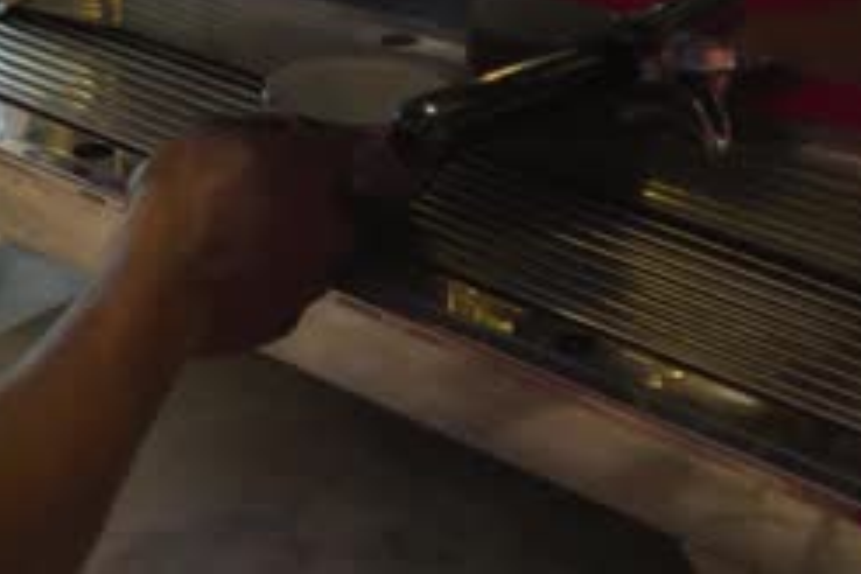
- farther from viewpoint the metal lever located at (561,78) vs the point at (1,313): the point at (1,313)
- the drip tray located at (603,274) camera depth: 2.01 metres
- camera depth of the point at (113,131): 2.18 metres
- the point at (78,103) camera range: 2.23 metres
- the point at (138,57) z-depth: 2.27 metres
